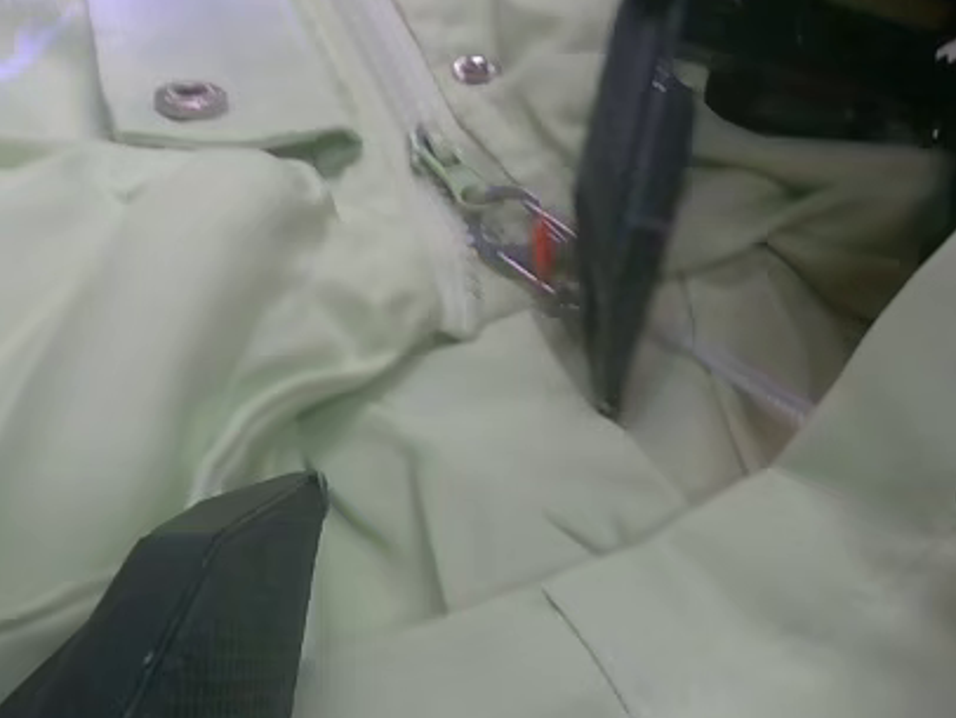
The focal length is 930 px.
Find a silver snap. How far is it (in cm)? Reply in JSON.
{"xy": [187, 100], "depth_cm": 16.8}
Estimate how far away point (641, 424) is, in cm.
14.7
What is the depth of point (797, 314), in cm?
16.1
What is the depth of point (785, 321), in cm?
15.8
